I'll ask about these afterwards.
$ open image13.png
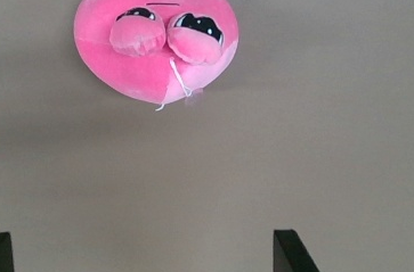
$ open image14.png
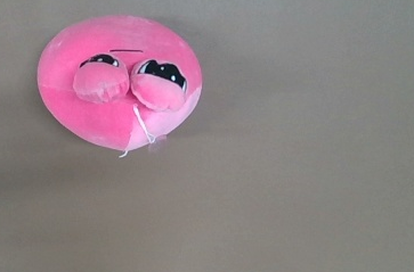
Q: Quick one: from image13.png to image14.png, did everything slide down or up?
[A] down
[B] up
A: A
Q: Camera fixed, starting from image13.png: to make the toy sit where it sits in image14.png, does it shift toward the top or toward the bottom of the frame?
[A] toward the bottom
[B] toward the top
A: A
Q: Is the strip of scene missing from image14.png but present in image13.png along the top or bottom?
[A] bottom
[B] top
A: A
